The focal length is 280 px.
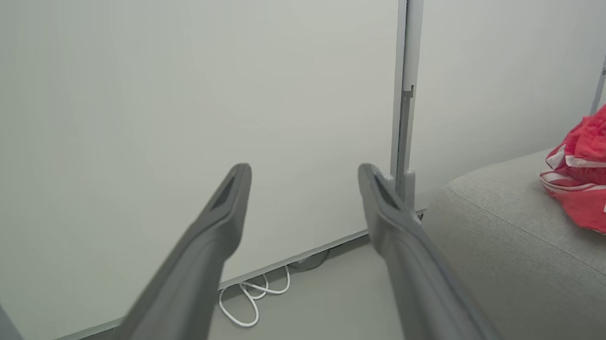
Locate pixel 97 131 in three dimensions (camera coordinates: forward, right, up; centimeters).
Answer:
(51.0, -37.2, 6.9)

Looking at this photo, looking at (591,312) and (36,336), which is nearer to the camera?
(591,312)

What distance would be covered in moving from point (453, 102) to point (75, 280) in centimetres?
105.2

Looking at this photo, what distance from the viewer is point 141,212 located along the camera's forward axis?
593mm

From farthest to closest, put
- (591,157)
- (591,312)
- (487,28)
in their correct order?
(487,28)
(591,157)
(591,312)

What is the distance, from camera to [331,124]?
0.692 meters

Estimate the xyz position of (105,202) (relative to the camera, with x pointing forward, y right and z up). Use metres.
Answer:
(0.559, -0.385, -0.064)

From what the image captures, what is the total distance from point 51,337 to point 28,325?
5.4cm

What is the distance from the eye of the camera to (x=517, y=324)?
42.5cm

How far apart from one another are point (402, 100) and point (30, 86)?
2.607 feet

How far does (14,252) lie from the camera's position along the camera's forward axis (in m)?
0.527

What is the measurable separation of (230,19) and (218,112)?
0.182 meters

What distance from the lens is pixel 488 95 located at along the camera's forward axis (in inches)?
34.37

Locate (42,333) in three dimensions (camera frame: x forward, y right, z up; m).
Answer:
(0.602, -0.552, -0.350)

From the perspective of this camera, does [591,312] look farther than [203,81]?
No

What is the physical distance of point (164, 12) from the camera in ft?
1.576

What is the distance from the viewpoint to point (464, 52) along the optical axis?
2.520 ft

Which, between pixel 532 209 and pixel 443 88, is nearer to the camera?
pixel 532 209

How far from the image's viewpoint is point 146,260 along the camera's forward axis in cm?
63.3

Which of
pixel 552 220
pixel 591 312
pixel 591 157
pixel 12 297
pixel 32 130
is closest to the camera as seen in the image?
pixel 591 312

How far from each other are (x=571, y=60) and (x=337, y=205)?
1.085m

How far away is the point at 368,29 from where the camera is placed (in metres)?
0.638

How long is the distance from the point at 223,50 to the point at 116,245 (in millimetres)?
459
